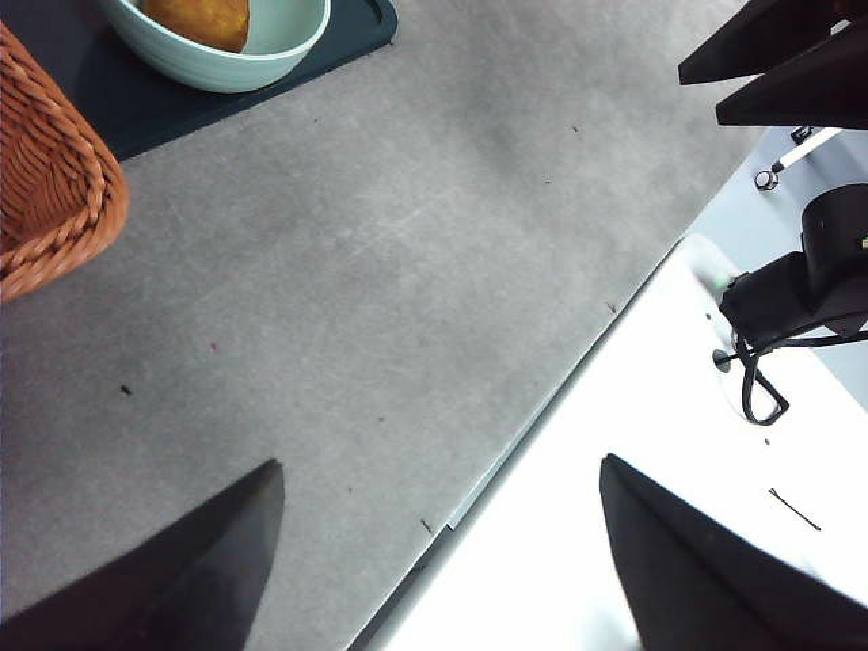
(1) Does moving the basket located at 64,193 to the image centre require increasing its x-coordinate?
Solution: Yes.
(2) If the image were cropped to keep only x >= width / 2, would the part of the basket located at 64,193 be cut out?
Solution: Yes.
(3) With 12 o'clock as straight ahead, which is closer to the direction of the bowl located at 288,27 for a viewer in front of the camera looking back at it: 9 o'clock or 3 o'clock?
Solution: 3 o'clock.
